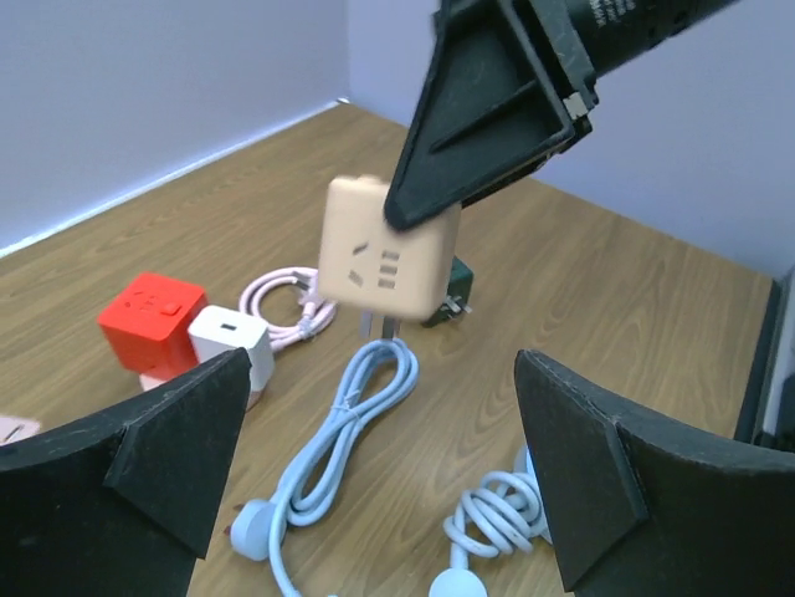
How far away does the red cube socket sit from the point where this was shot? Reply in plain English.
I'd say 360 millimeters.
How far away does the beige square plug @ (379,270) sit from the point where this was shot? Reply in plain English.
I'd say 214 millimeters.
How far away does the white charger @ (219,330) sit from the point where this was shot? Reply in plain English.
I'd say 365 millimeters.
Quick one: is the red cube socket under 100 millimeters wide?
yes
